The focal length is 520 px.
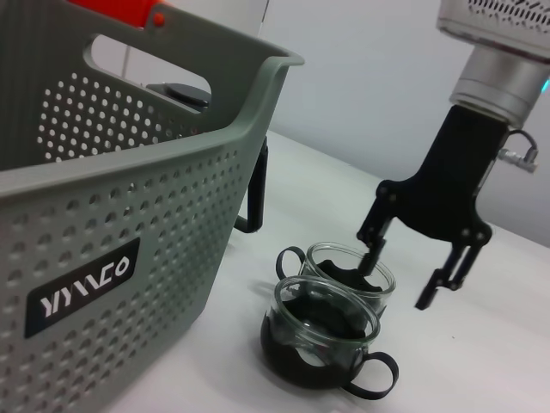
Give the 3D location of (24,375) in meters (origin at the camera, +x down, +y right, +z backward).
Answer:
(0.061, -0.090, -0.194)

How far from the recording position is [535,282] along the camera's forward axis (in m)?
0.660

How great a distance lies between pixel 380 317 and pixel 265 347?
0.148m

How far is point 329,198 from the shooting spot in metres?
0.707

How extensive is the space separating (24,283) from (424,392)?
1.003 ft

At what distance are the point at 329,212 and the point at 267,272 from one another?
8.33 inches

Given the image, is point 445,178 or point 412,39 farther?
point 412,39

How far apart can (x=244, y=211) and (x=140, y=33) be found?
8.73 inches

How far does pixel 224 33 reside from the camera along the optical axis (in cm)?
35.1

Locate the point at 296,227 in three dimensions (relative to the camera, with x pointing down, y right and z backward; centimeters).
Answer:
(2.0, 3.0, -58.5)

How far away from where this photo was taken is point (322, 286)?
393mm

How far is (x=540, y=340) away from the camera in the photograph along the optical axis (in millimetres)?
518

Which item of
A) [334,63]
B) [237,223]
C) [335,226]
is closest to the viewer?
[237,223]

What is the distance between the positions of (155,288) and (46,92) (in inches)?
9.22

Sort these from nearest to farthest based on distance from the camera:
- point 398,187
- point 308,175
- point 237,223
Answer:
point 398,187 < point 237,223 < point 308,175

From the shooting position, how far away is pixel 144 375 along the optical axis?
12.31 inches

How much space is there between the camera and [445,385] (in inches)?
15.77

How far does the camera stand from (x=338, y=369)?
13.32 inches

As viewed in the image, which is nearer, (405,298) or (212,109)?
(212,109)

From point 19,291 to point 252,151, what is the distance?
169 mm

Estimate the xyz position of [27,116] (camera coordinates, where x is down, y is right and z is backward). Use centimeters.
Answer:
(-7.5, -19.3, -42.2)

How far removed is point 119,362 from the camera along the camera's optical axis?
260 millimetres
